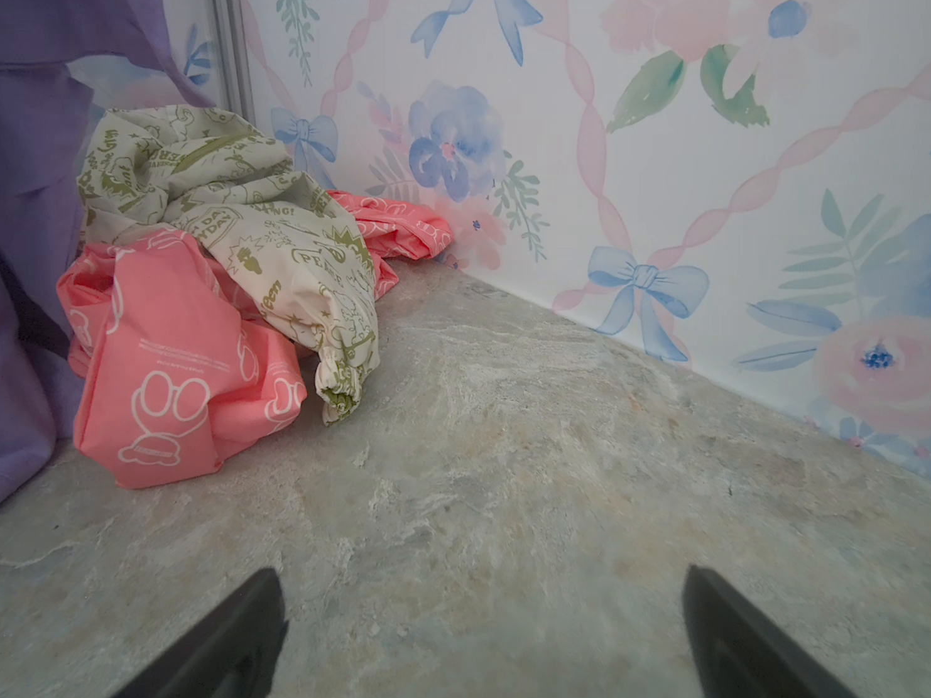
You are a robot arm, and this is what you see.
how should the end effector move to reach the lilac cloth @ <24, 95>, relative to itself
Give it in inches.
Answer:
9.8 inches left; 4.0 inches up; 8.1 inches forward
